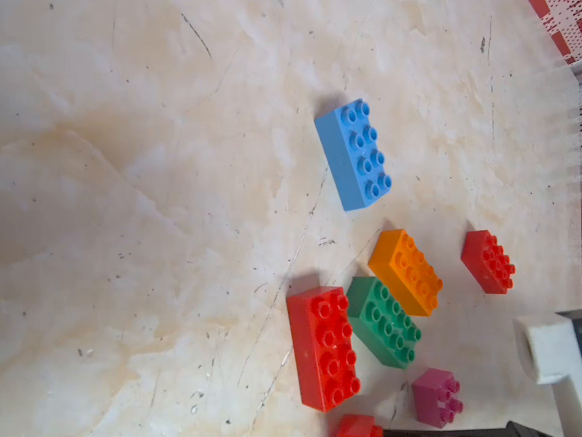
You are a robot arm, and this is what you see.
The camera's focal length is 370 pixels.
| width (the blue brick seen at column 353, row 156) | 1.4in |
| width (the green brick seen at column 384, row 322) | 1.4in |
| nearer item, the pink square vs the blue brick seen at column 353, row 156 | The blue brick |
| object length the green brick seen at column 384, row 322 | 2.6in |
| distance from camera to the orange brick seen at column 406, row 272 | 10.5in |
